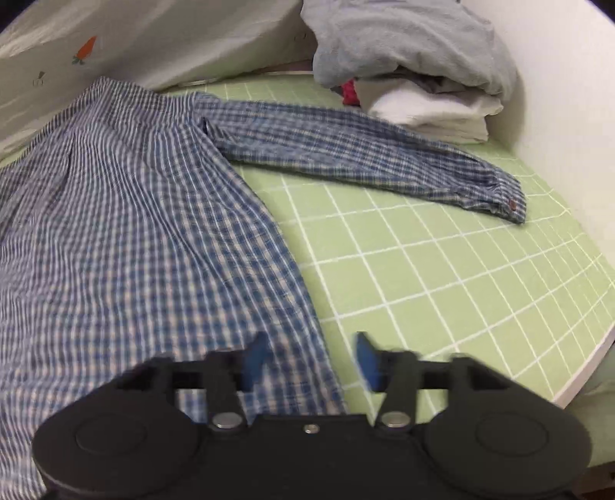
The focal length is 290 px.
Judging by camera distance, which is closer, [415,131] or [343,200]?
[343,200]

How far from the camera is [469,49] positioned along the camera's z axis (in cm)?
27.0

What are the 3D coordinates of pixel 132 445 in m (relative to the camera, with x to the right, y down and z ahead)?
(-0.037, 0.036, 0.041)

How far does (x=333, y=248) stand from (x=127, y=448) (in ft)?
0.658

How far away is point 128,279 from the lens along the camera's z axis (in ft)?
0.604

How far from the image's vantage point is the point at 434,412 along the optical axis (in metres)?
0.150

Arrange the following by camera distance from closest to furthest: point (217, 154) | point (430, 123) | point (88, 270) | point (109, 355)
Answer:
point (109, 355), point (88, 270), point (217, 154), point (430, 123)

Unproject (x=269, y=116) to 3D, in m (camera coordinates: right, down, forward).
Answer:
(-0.056, -0.188, 0.323)

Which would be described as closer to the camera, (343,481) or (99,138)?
(343,481)

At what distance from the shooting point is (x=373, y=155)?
0.306 metres

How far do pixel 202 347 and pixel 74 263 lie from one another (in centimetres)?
15.0

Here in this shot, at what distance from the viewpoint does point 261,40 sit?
15.87 inches

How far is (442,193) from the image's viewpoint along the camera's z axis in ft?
0.890

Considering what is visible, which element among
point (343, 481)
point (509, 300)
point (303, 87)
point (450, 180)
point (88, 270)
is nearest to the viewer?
point (343, 481)

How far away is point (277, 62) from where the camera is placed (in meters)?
0.479

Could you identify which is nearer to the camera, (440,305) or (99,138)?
(440,305)

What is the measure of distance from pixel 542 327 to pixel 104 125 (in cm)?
56.2

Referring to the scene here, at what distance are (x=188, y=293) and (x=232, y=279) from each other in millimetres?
34

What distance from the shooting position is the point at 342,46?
0.926 feet

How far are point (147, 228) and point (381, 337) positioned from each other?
0.684ft

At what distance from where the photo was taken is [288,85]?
0.461 meters

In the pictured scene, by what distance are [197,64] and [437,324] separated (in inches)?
22.25

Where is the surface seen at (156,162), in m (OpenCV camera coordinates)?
(-0.178, -0.117, 0.275)
